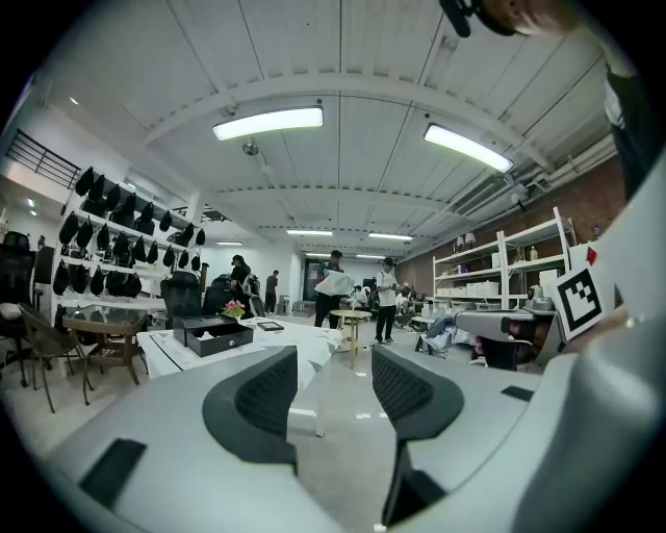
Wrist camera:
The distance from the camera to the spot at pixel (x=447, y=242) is 156.9 inches.
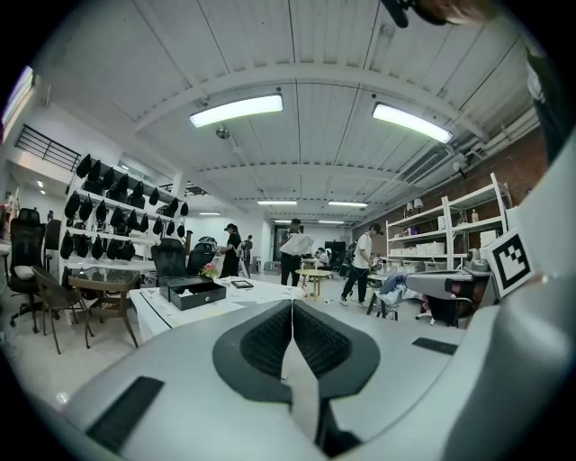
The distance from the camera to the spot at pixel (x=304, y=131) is 73.6 inches.
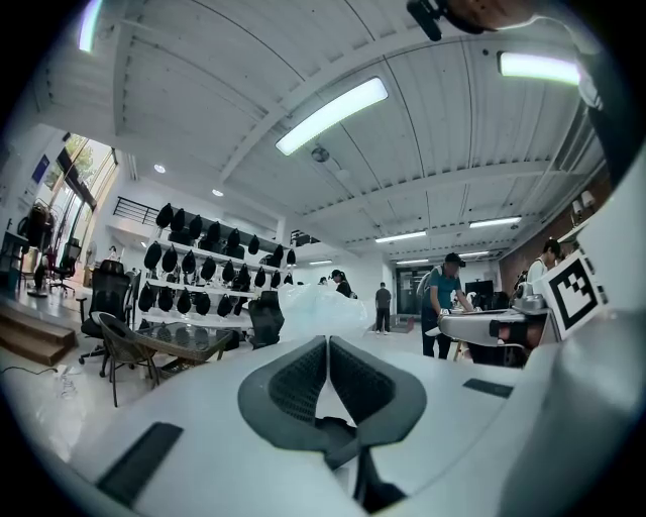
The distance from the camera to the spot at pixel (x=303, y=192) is 107.4 inches.
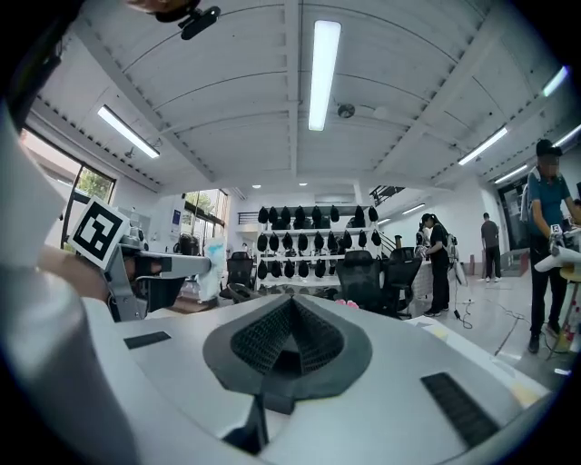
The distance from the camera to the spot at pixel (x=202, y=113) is 55.1 inches.
